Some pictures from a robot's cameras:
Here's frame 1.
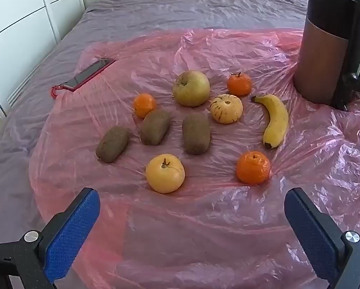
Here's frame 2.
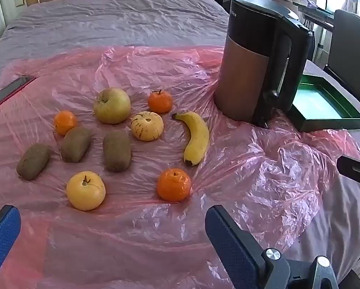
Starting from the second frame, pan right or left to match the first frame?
left
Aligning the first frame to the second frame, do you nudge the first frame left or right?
left
